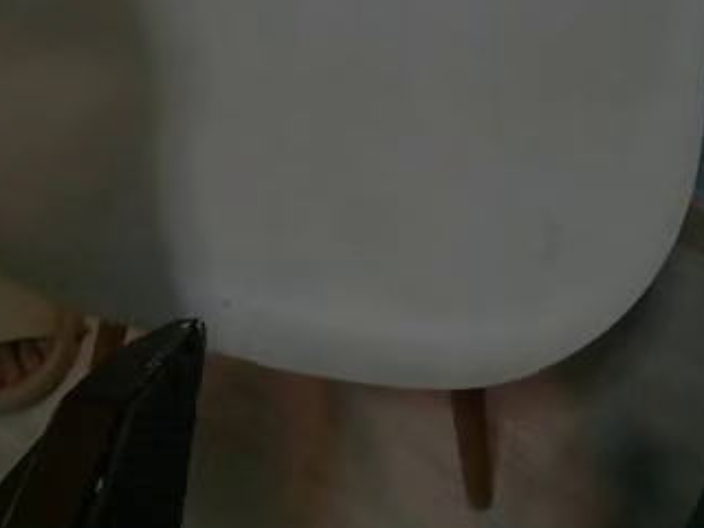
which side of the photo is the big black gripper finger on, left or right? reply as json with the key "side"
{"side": "left"}
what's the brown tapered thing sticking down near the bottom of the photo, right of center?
a wooden leg
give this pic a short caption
dim close-up of a white chair seat
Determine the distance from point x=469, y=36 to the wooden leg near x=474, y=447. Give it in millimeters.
Just about 400 millimeters.
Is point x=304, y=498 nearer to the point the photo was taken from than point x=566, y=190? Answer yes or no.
no
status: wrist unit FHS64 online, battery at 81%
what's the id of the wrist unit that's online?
the wrist unit's id is FHS64.
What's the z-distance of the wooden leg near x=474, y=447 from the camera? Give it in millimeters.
I'd say 783 millimeters.
